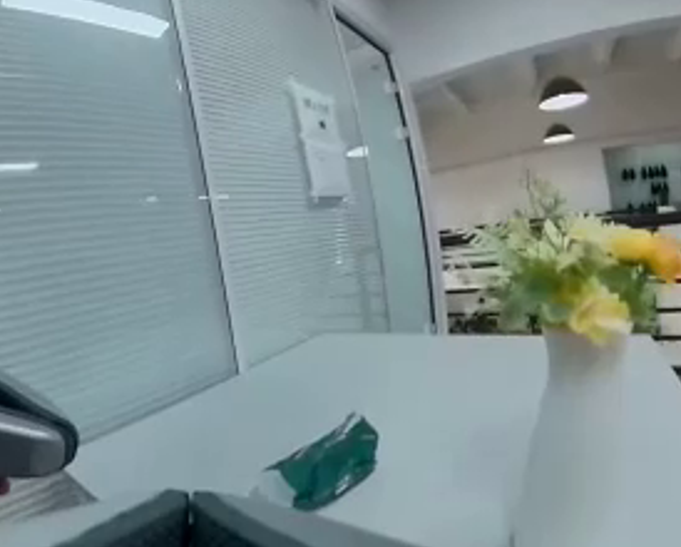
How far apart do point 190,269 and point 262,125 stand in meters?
0.623

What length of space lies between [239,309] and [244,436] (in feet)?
1.582

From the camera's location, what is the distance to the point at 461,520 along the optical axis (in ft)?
1.346

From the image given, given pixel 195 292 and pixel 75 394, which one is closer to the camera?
pixel 75 394

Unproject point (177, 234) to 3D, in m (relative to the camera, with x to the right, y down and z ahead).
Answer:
(-0.407, -0.106, 0.899)

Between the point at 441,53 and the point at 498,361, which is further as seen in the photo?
the point at 441,53

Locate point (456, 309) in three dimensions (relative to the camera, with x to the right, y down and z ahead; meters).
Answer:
(0.953, 0.283, 3.236)

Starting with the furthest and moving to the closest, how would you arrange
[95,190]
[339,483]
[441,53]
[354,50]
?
1. [441,53]
2. [354,50]
3. [95,190]
4. [339,483]

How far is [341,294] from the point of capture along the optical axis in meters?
1.620

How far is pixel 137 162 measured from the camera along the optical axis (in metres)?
0.813

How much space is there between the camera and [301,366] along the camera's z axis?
104.4 cm

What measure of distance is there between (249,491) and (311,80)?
1640mm

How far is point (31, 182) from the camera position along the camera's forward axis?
573 millimetres

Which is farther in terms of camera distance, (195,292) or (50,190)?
(195,292)

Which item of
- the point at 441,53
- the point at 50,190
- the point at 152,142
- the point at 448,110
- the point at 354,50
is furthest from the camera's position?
the point at 448,110

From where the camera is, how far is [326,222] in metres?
1.573

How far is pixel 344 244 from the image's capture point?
1679 millimetres

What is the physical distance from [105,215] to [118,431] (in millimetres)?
500

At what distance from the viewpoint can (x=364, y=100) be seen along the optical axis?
2.127 m

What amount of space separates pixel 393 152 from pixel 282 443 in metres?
2.127

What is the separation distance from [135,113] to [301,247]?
29.37 inches

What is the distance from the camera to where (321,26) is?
1.842 meters

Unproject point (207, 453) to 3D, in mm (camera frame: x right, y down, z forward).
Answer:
(-216, 319, 585)
